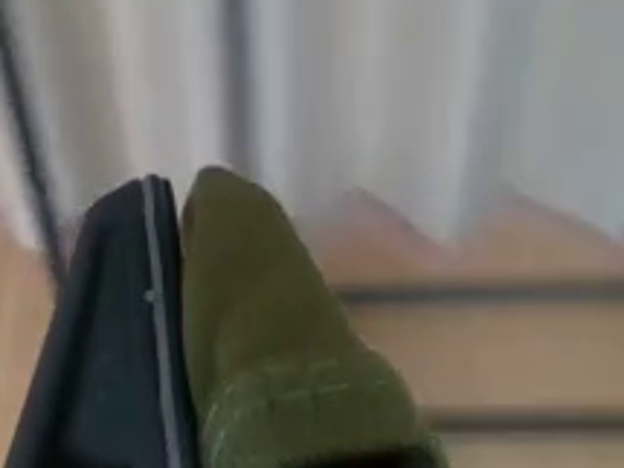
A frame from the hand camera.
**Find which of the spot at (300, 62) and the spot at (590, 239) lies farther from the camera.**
The spot at (590, 239).

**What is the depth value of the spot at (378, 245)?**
~116.4 cm.

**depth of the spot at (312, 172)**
~108.9 cm.

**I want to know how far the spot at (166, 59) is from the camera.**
~93.5 cm.

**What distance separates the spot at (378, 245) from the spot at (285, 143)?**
~20.4 cm.

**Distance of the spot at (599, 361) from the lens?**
~108.9 cm.

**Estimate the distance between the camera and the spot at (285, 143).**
~102.7 cm.

